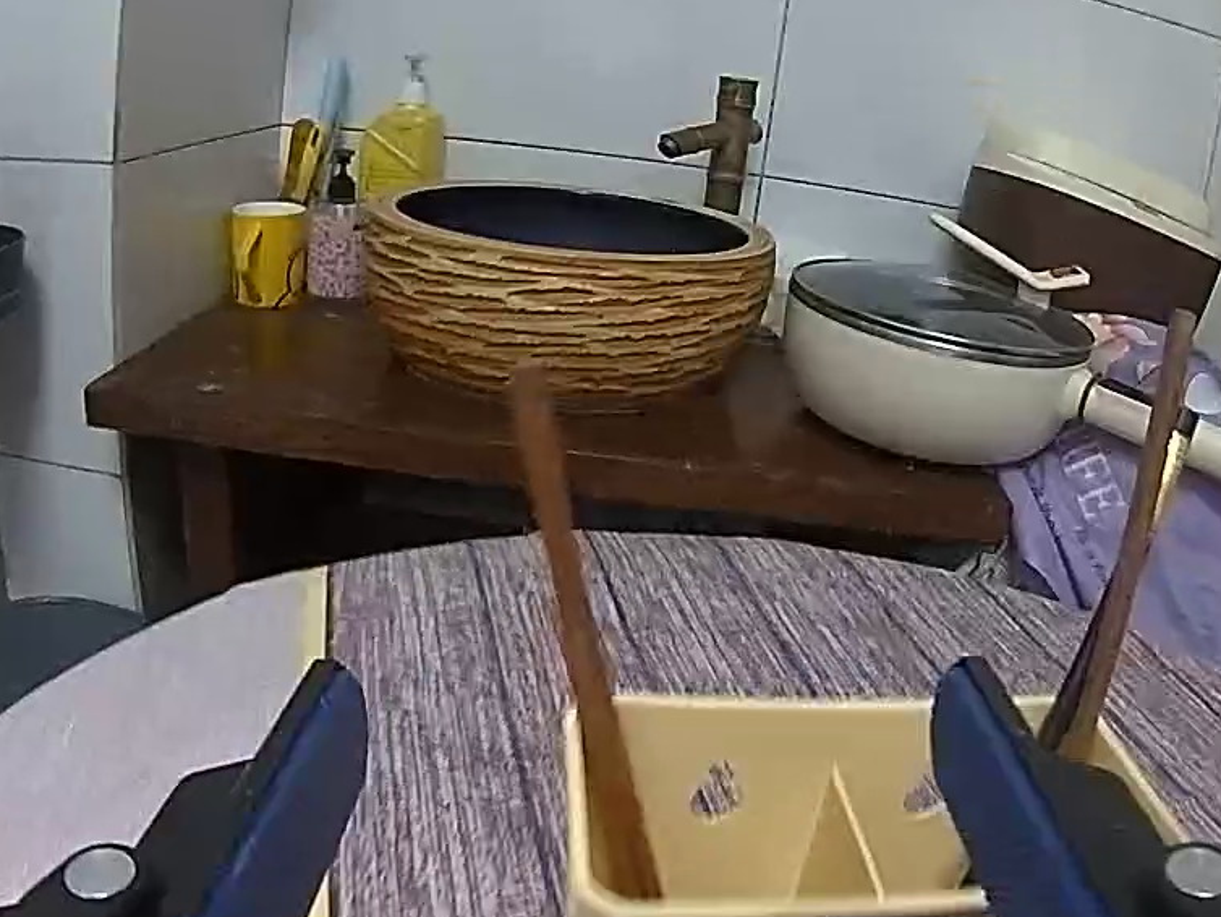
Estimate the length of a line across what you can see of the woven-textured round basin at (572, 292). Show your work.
True size: about 35.0 cm
Opposite edges: (363, 279), (760, 320)
Size in pixels = sqrt((760 - 363)^2 + (320 - 279)^2) = 399 px
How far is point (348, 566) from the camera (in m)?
0.554
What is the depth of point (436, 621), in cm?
50.5
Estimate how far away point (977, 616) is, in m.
0.595
